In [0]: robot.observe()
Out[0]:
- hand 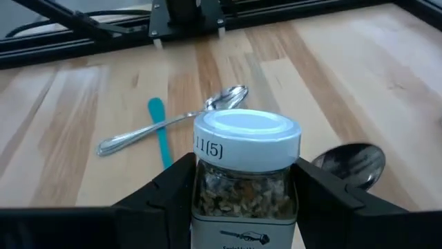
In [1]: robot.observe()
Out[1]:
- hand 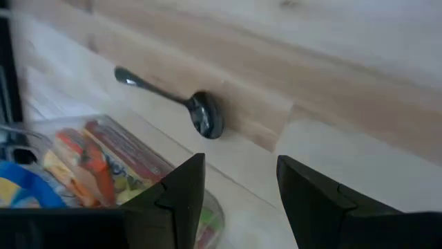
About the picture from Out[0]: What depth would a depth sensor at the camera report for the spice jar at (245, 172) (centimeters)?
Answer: 8.0
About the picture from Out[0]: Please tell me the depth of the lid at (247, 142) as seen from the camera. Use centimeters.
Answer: 7.7
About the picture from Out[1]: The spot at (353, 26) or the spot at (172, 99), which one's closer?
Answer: spot at (353, 26)
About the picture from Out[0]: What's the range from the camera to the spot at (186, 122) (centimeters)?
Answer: 26.2
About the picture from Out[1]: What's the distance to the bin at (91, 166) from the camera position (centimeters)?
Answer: 22.5
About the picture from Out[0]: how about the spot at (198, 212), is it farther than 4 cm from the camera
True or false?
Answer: True
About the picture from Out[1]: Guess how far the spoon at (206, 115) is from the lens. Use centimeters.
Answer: 18.3
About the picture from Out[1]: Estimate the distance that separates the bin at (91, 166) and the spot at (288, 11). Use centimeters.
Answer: 22.5
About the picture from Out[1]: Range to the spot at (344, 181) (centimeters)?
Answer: 15.3
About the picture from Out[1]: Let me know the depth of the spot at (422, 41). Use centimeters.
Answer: 11.4
